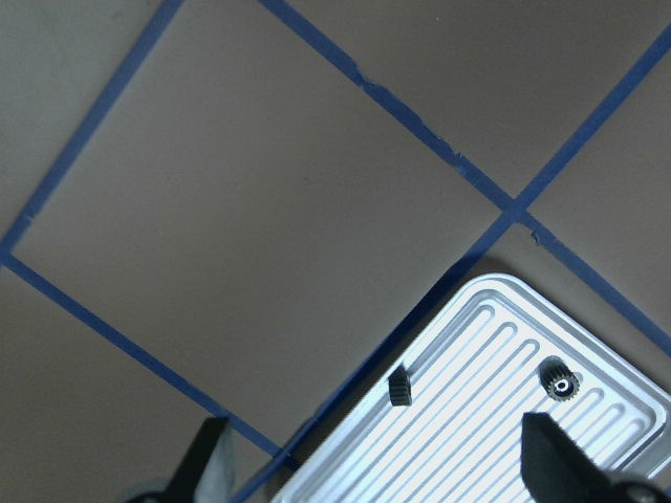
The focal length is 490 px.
> Would the gripper have to move left or right to meet the small black toothed bearing gear near 560,383?
Right
> how far the white ridged tray near 448,447 from gripper fingers
Answer in mm.
~217 millimeters
> Question for the scene: gripper goes 80 millimeters ahead in its facing direction — is the small black toothed bearing gear near 560,383 still beyond it? Yes or no?
Yes
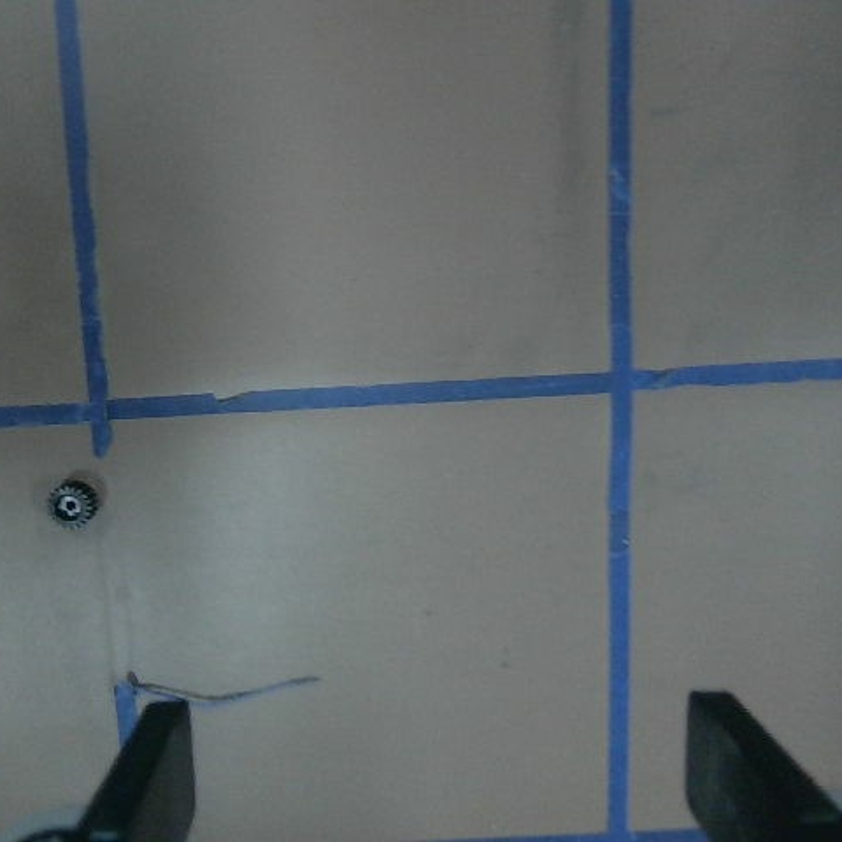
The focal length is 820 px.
> Would the gripper have to move left or right to meet the small black toothed bearing gear near 72,504?
Left
> Question for the scene: gripper goes 440 millimeters ahead in its facing direction — is the small black toothed bearing gear near 72,504 still beyond it? Yes or no?
No
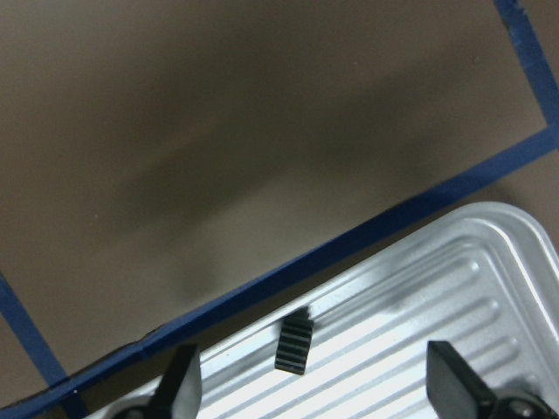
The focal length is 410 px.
> Would the gripper have to move left or right to meet the white ridged tray near 470,281?
Right
